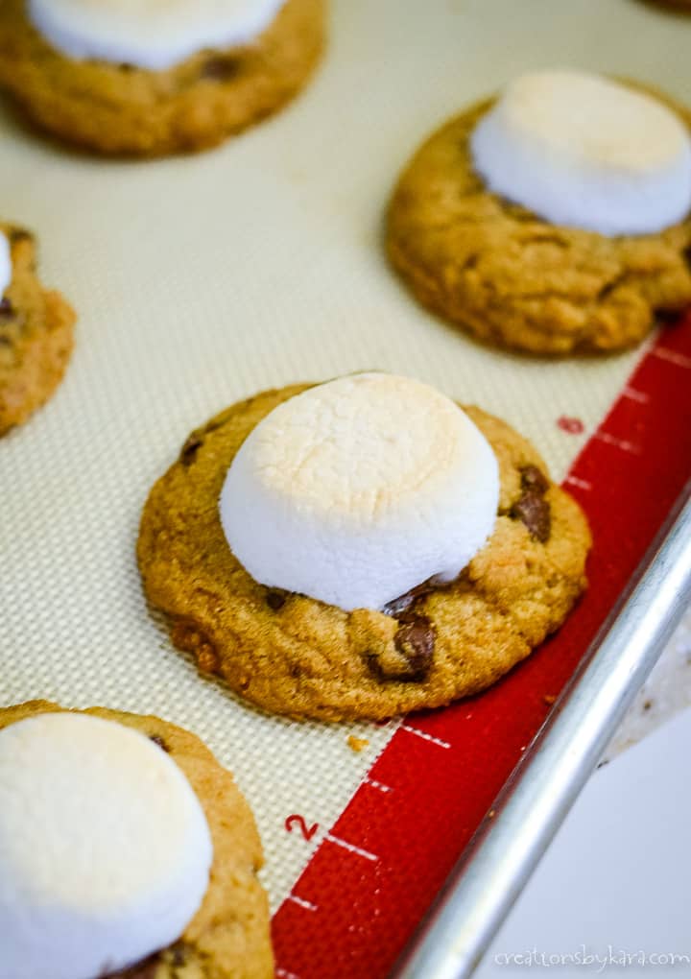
[request] Give me the range from the camera to the white marshmallow @ <360, 492>. In cm, please. Number only.
[reply] 29.0
[request] Tell me if the golden brown cookie @ <361, 639> would slide into a 17 centimeters opening without touching the sides.
[reply] Yep.
[request] Edge to edge, how wide is the white marshmallow @ <360, 492>, in cm? Number only.
[reply] 4.8
